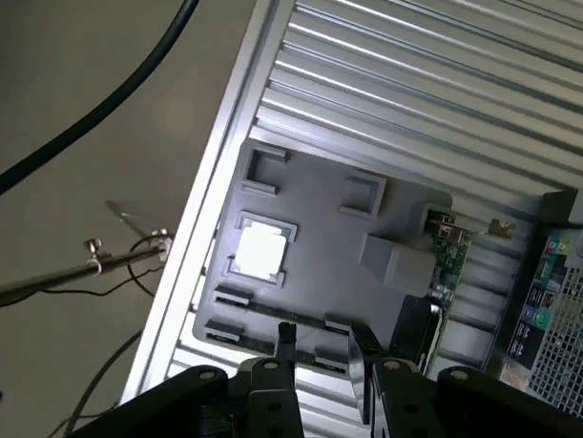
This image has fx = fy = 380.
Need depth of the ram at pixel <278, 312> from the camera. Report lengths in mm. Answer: Approximately 363 millimeters.
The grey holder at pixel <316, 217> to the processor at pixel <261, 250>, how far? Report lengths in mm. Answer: Approximately 63 millimeters.
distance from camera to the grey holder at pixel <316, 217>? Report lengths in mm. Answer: Approximately 370 millimeters.
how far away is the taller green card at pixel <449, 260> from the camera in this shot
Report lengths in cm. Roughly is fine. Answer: Approximately 31 centimeters.
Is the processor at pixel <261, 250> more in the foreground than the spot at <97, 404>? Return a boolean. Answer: True
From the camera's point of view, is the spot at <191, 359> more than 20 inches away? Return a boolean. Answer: False
